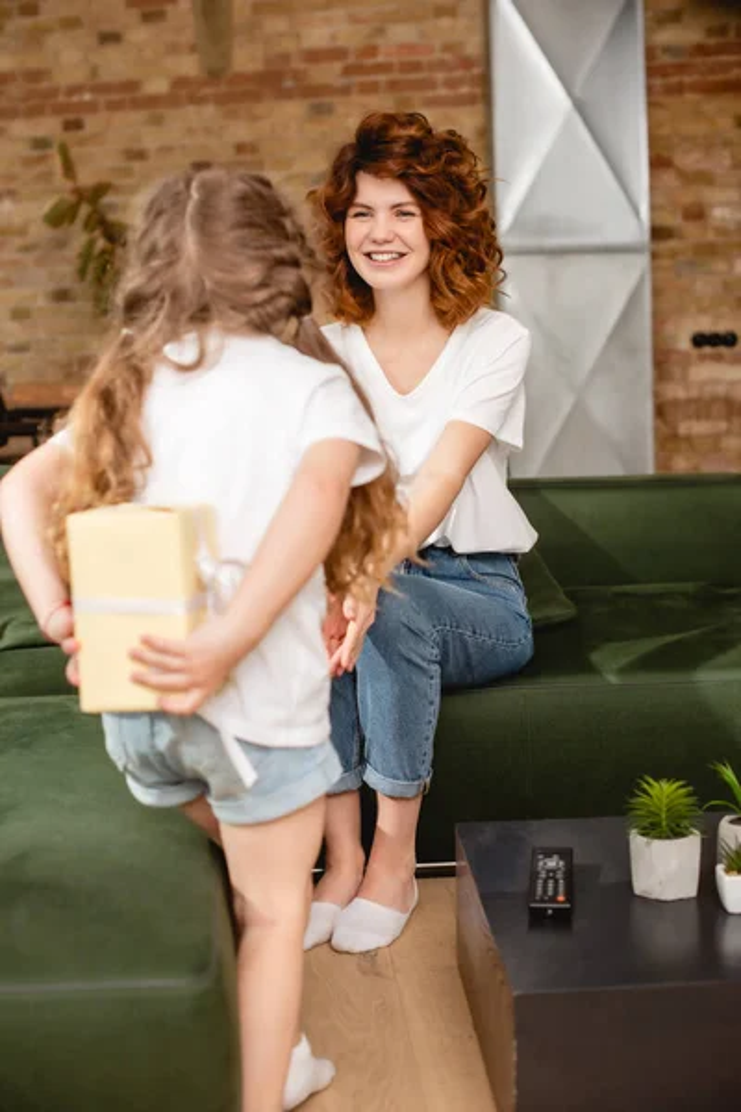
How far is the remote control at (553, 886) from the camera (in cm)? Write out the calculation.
Edge pixels: (550, 846), (549, 924)
True span across the view ~ 10.0 cm
Span in pixels = sqrt((550 - 549)**2 + (924 - 846)**2) = 78 px
Focal length ~ 1340 px
Distance = focal length * true span / span in pixels = 1340 * 10.0 / 78 = 171.8 cm
